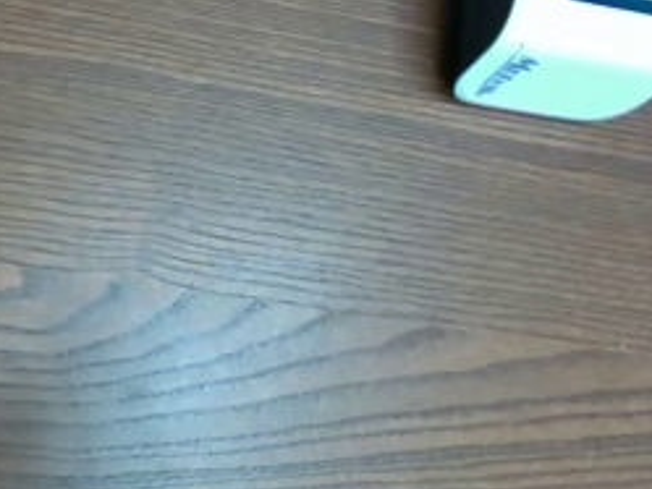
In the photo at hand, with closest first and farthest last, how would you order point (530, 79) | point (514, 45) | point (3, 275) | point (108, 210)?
point (3, 275) < point (108, 210) < point (514, 45) < point (530, 79)

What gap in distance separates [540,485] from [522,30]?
0.651 ft

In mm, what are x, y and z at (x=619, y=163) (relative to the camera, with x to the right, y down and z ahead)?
(137, -37, 447)

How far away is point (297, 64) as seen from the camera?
0.389 metres

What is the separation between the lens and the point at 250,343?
1.180 ft

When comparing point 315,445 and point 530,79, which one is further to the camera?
point 530,79

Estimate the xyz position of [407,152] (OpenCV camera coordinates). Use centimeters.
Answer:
(3.4, -4.0, 40.3)

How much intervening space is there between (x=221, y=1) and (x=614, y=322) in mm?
236

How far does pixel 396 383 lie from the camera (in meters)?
0.383

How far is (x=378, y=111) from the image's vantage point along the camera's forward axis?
0.401m

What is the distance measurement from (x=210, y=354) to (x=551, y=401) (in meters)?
0.163

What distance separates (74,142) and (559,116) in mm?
225

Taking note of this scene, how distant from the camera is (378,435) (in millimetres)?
376

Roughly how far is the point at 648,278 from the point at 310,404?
183 millimetres

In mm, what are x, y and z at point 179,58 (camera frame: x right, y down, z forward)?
(-63, -79, 368)

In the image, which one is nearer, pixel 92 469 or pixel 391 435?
pixel 92 469

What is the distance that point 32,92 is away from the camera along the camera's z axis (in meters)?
0.340

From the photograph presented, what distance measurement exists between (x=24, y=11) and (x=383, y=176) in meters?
0.171

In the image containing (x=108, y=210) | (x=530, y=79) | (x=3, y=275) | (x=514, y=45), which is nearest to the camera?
(x=3, y=275)

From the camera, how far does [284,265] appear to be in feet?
1.219

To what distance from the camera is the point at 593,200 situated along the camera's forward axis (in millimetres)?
439

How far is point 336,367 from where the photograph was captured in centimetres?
37.3

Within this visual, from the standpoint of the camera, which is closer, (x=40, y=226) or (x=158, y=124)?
(x=40, y=226)
